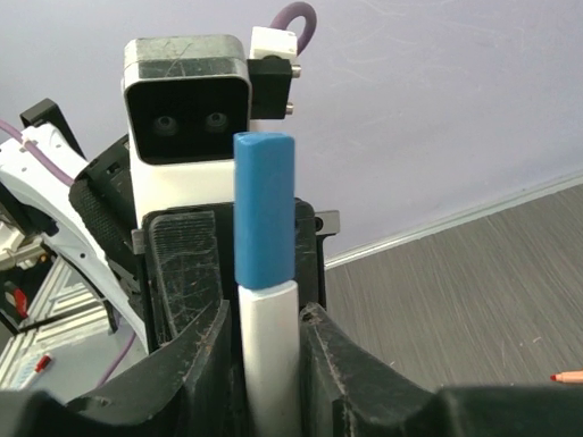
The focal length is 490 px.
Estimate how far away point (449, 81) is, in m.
0.708
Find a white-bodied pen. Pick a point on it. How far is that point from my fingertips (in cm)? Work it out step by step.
Where the fingertips would meet: at (261, 310), depth ≈ 14.9 cm
White-bodied pen: at (261, 149), depth ≈ 9.8 cm
Forward = object depth − fingertip depth = 9.8 − 14.9 = -5.1 cm
Right of the fingertips ≈ 0.1 cm
Down from the fingertips ≈ -3.8 cm
Straight-line distance = √(forward² + right² + down²) = √((-5.1)² + 0.1² + (-3.8)²) = 6.4 cm
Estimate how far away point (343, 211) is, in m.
0.840
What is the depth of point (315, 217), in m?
0.187
